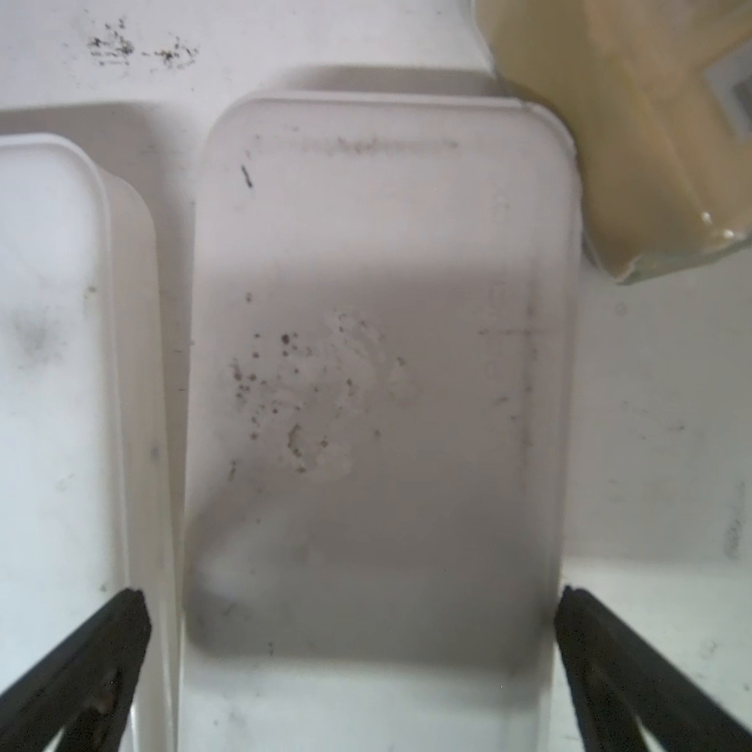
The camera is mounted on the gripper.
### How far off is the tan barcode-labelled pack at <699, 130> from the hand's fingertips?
around 11.4 centimetres

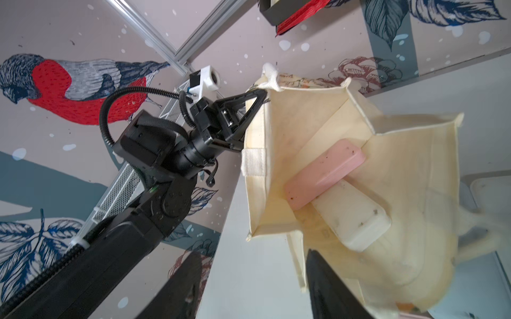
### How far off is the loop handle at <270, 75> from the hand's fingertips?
around 21.7 centimetres

